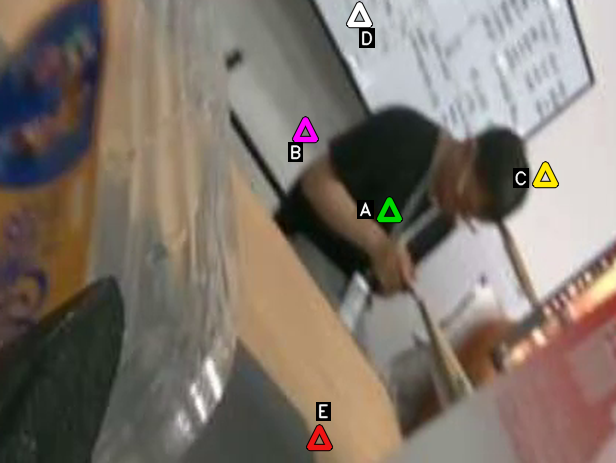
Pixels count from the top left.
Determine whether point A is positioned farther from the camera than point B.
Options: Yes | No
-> No
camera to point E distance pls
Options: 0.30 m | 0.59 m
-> 0.59 m
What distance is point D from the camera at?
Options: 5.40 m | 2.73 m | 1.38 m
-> 2.73 m
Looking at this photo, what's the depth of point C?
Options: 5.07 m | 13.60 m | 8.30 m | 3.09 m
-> 3.09 m
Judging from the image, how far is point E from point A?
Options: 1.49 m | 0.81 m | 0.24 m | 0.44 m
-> 1.49 m
